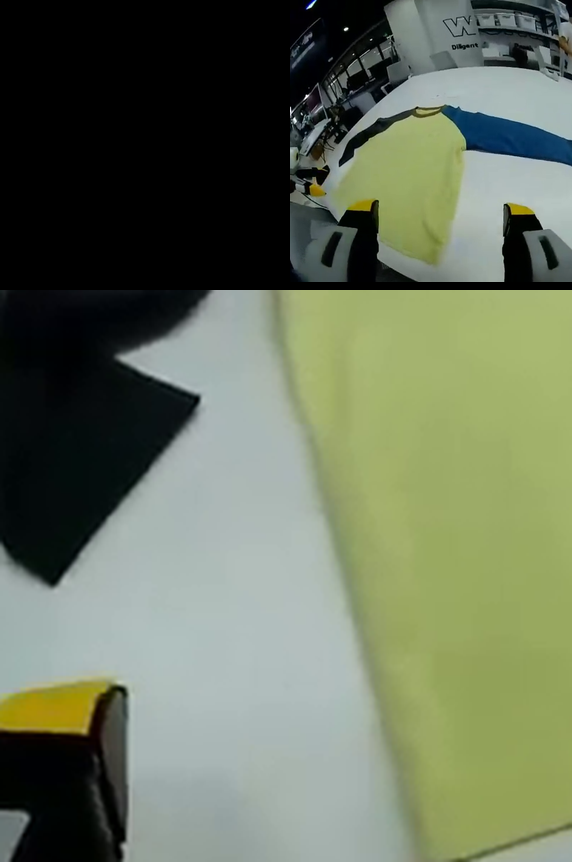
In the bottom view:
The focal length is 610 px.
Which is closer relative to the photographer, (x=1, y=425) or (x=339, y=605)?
(x=339, y=605)

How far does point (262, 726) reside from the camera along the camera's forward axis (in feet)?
0.585

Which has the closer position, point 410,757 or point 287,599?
point 410,757

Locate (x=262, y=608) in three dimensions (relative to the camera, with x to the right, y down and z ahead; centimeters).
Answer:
(-0.8, 1.0, 19.3)

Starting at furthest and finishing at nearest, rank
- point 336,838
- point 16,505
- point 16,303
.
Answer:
point 16,303 → point 16,505 → point 336,838

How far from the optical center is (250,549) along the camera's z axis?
7.94 inches

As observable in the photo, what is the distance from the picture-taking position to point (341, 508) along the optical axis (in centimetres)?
20.4

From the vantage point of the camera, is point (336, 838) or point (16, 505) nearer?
point (336, 838)

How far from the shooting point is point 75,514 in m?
0.207

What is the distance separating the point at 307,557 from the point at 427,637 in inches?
1.82

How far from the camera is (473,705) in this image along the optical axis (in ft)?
0.570

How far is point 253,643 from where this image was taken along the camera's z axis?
0.189m

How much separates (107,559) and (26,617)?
0.116 ft

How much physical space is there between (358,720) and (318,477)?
0.279 ft

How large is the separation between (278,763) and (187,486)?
9.9 cm

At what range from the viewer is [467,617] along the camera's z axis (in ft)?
0.606

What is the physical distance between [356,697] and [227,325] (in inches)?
6.37

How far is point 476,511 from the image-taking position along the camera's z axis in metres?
0.199

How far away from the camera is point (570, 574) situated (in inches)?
7.34

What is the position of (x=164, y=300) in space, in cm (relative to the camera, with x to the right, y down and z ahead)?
(-5.8, -11.6, 24.6)

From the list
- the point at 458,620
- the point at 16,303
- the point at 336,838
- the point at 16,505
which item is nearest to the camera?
the point at 336,838

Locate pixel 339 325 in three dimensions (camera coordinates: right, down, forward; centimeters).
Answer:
(2.0, -10.3, 23.6)

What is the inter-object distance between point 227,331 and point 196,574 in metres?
0.110
